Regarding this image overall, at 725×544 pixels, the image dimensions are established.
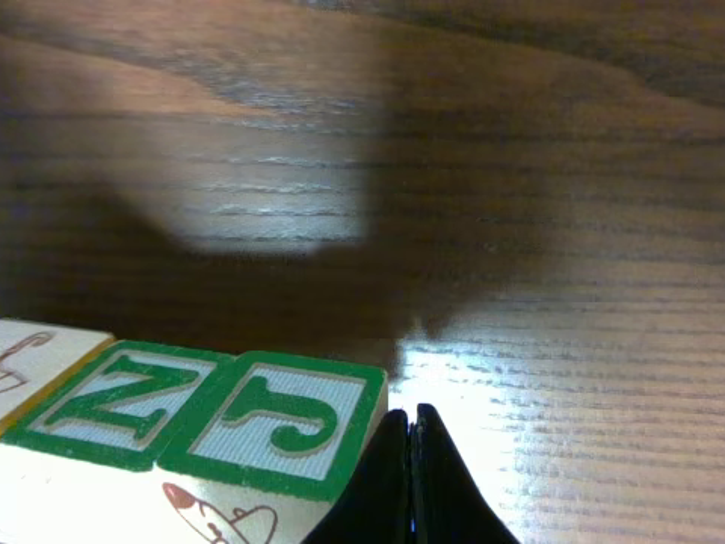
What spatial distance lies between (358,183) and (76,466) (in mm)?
71

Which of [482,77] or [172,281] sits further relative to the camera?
[172,281]

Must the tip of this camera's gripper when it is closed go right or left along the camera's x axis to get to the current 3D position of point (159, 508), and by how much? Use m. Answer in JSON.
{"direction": "left", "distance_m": 0.040}

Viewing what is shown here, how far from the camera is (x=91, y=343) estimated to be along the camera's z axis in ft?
0.343

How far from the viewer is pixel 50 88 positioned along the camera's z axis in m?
0.109

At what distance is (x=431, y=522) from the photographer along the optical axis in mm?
58

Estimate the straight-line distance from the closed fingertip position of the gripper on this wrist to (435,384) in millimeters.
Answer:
24

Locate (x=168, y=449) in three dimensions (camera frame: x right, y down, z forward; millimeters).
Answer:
(-31, 29, 81)

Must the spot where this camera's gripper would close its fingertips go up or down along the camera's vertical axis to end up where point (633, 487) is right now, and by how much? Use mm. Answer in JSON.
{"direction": "down", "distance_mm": 18}

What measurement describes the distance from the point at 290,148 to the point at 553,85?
0.178ft

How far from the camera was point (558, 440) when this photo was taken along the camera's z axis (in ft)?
0.375

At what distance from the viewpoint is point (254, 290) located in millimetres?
115

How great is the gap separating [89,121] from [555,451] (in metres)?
0.130

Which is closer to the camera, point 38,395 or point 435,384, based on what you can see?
point 38,395

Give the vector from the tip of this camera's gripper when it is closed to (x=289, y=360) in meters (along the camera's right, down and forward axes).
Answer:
(-0.021, -0.017, 0.003)

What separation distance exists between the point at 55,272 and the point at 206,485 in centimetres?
7.4

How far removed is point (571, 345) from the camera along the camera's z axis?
10.7cm

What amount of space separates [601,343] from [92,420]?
0.334 ft

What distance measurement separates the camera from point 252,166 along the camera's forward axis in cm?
10.6

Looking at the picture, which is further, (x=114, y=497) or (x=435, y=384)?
(x=435, y=384)

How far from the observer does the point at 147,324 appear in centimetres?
12.3

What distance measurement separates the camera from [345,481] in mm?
75

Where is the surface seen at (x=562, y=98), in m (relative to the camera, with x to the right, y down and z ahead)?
(0.039, -0.034, 0.092)

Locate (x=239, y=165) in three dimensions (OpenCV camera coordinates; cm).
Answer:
(-2.6, -2.3, 10.7)
